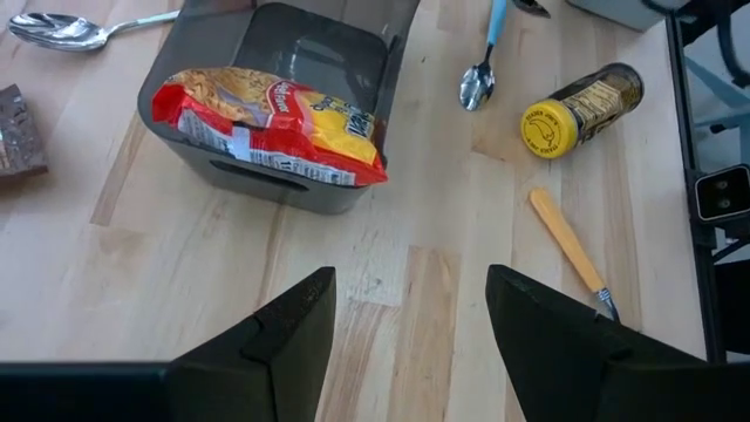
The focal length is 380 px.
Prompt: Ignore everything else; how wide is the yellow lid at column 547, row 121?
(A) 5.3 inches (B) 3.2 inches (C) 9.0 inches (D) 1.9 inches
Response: (D) 1.9 inches

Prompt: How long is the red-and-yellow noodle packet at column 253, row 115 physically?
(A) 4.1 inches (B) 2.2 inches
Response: (A) 4.1 inches

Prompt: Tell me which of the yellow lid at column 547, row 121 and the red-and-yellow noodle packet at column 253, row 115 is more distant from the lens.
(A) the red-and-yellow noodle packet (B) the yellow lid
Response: (B) the yellow lid

